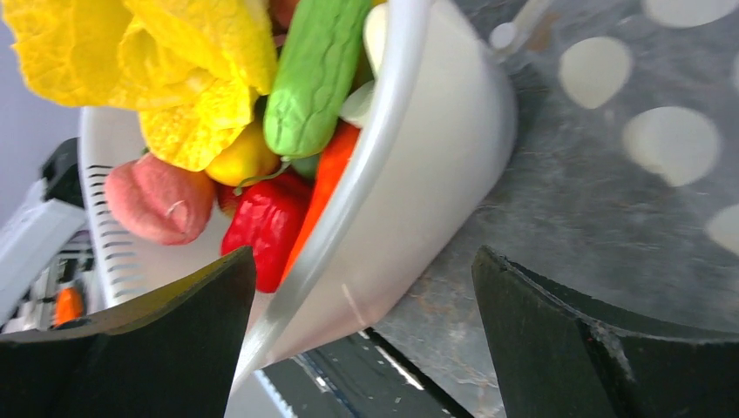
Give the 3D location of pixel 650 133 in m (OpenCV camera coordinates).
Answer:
(0.135, -0.037, 0.178)

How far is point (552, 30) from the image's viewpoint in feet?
0.69

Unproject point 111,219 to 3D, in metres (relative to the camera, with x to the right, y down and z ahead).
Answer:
(-0.195, 0.007, 0.284)

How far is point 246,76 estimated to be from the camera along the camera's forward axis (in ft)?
0.65

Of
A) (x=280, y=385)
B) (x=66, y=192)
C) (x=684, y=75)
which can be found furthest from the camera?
(x=66, y=192)

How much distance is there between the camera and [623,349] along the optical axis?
6.2 cm

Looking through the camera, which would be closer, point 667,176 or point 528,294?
point 528,294

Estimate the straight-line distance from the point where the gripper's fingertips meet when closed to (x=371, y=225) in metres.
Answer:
0.02

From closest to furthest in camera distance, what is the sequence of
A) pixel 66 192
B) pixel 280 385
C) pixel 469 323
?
pixel 469 323, pixel 280 385, pixel 66 192

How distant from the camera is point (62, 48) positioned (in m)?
0.21

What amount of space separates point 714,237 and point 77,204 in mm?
571

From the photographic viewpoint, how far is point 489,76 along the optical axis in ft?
0.60

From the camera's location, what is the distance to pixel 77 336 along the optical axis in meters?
0.06

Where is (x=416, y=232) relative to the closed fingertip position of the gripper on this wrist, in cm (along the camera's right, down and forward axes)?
(2.7, -0.5, 5.0)

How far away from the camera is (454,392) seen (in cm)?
23.9

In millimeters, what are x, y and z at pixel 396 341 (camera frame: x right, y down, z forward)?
(21, 95, 271)

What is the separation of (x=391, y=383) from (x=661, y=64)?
0.813 feet

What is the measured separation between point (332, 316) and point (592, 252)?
5.45 inches

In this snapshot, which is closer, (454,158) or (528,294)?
(528,294)

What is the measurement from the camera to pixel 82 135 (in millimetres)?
327

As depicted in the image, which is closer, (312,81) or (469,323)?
(312,81)

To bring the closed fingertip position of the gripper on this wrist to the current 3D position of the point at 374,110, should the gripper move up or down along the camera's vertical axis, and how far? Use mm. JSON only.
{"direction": "up", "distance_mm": 46}

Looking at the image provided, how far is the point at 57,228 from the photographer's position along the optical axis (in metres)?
0.45

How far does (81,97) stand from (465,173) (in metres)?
0.23

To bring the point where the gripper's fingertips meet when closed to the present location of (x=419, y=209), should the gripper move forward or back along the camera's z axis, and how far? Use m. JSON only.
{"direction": "forward", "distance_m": 0.036}

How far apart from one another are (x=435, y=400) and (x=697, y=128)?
0.21 metres

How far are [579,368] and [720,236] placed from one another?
14.1 centimetres
